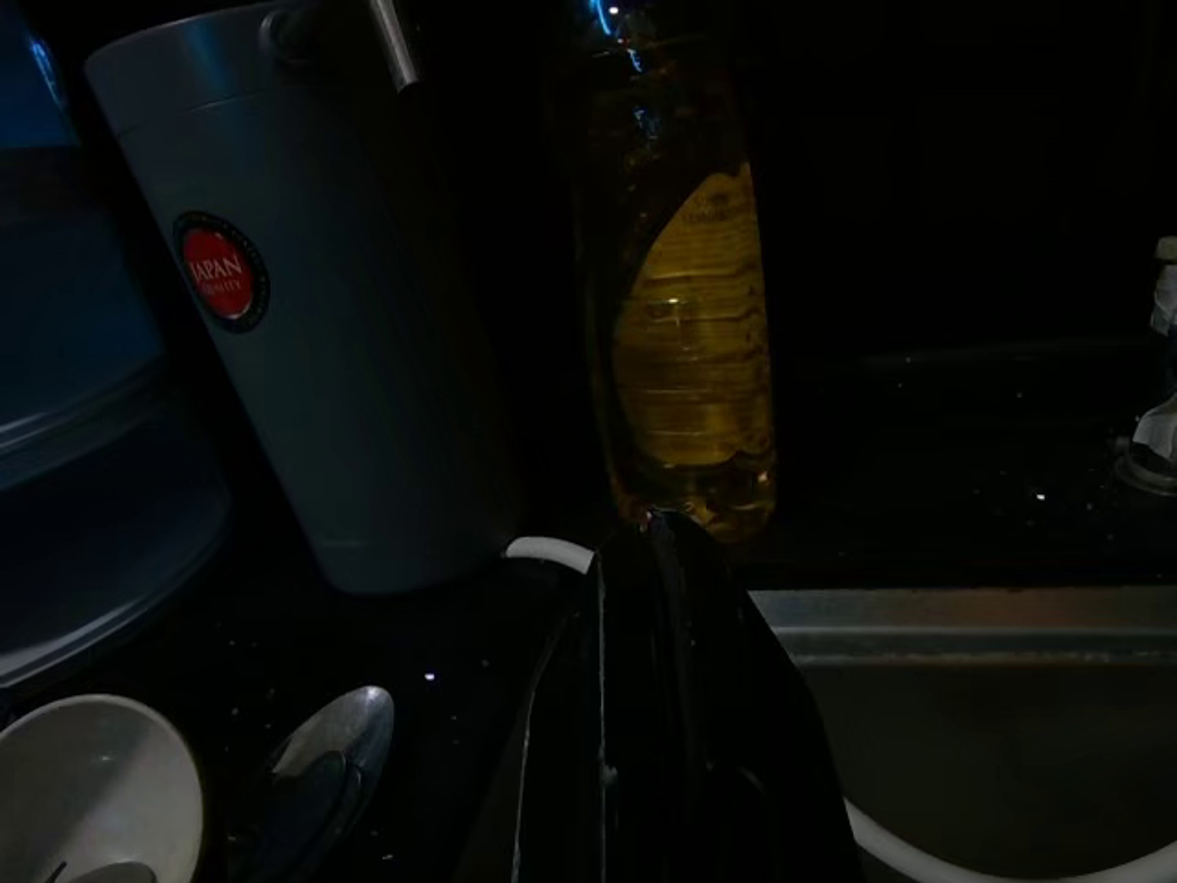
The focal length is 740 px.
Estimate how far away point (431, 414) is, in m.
0.31
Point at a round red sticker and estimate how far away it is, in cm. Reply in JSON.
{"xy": [223, 262], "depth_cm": 27.1}
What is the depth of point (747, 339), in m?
0.31
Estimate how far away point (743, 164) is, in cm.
27.9
